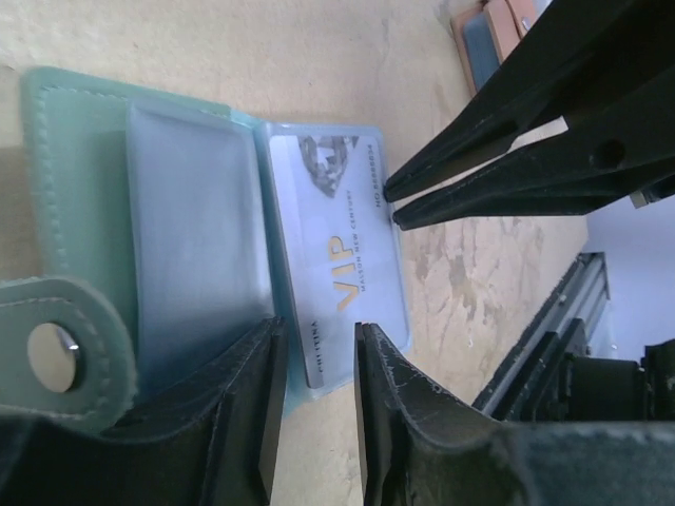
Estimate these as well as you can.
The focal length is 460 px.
Does pixel (x=438, y=239) appear deeper in the image than pixel (x=274, y=241)?
[A] Yes
[B] No
A
Would you say pixel (x=616, y=397) lies more than 0.2 meters from where the camera is?
[A] Yes
[B] No
A
Please tell me the depth of the silver VIP credit card at (x=332, y=248) as seen from the camera.
[A] 0.162 meters
[B] 0.106 meters
[C] 0.070 meters
[D] 0.246 meters
A
How much distance separates the camera from pixel (x=609, y=163)?
[A] 0.126 meters
[B] 0.235 meters
[C] 0.437 meters
A
For this image, determine the depth of pixel (x=253, y=186).
[A] 0.259 meters
[B] 0.140 meters
B
What distance separates pixel (x=340, y=129) from the camera?
[A] 0.087 meters
[B] 0.168 meters
[C] 0.321 meters
B
Say the depth of pixel (x=294, y=315).
[A] 0.300 meters
[B] 0.150 meters
[C] 0.600 meters
B
